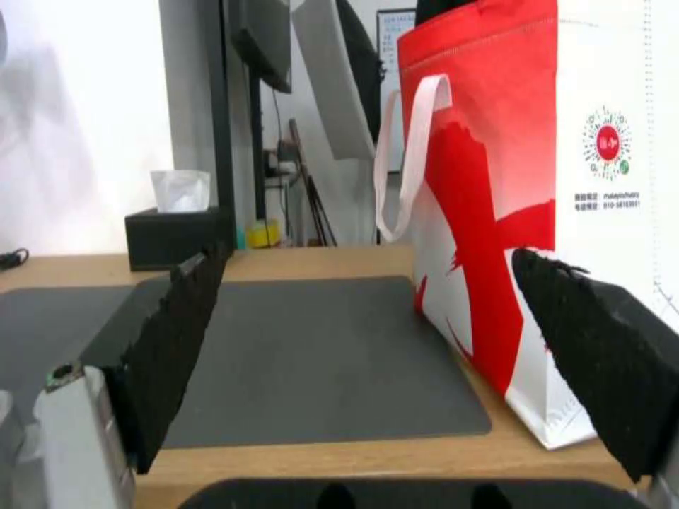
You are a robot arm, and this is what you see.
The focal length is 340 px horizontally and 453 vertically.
> How much larger is the depth of the spot at pixel column 59, row 230 than that of the white-and-red takeout bag located at column 538, row 199 in mm?
About 612 millimeters.
> How much larger is the depth of the spot at pixel column 647, row 171 than that of the spot at pixel column 188, row 325 in mm?
About 177 millimeters.
> How much larger is the depth of the spot at pixel column 339, row 223 than that of the spot at pixel column 161, row 242 in mm?
About 2498 millimeters.
> How much larger is the depth of the spot at pixel column 370, row 80 than that of the spot at pixel column 513, row 22 in mm?
About 1531 millimeters.
> How far would I have to move to get from the spot at pixel column 188, row 325 to the spot at pixel column 647, row 171 in a straight line in mm?
Estimated: 343 millimeters.
> In three-dimensional space, how far apart are the white-and-red takeout bag located at column 538, row 199 and the spot at pixel column 59, row 230 in mm?
Roughly 1074 millimeters in a straight line.
